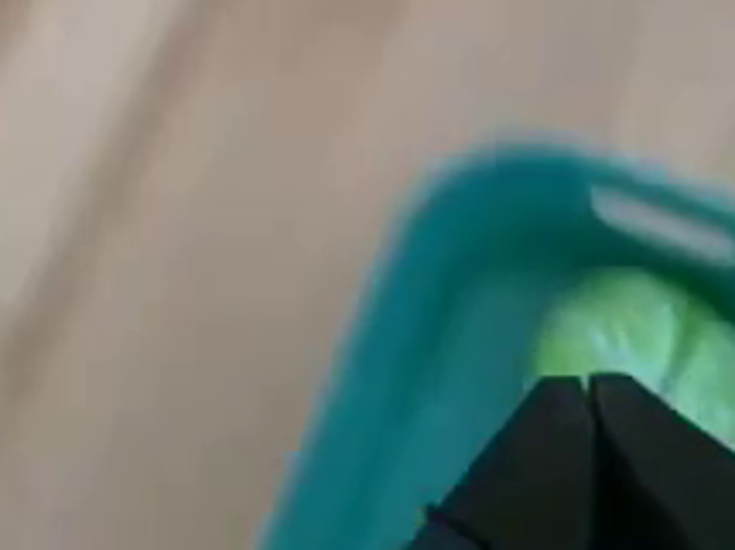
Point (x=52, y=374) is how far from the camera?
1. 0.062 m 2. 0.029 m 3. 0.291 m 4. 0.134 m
3. 0.291 m
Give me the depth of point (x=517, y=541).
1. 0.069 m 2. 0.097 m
1. 0.069 m
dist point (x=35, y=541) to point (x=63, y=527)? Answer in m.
0.007 m
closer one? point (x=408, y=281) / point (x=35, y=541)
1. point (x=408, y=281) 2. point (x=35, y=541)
1. point (x=408, y=281)
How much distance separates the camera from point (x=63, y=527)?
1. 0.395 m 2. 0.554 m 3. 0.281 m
3. 0.281 m
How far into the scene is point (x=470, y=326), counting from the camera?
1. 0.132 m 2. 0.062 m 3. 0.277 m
3. 0.277 m
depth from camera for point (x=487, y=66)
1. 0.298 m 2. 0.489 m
1. 0.298 m
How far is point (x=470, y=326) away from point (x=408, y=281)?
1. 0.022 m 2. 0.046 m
2. 0.046 m
